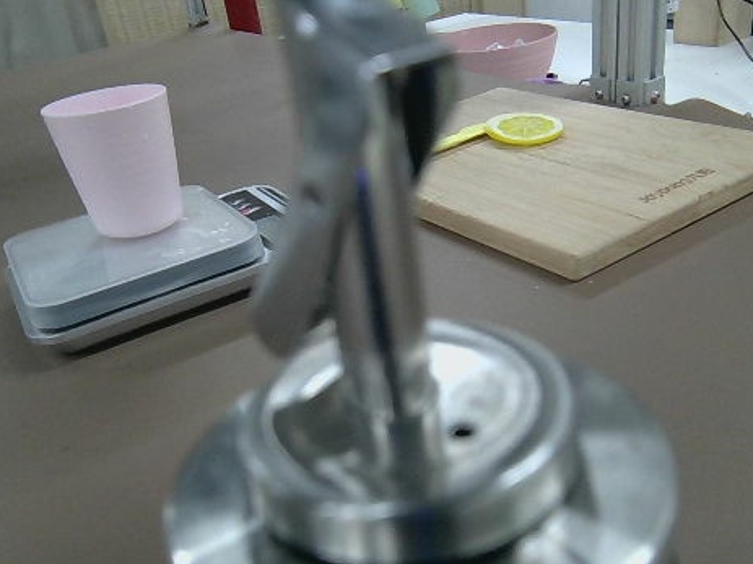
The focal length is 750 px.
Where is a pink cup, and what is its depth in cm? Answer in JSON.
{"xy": [113, 132], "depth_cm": 44.2}
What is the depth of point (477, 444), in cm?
6.7
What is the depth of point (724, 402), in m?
0.33
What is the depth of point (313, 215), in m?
0.06
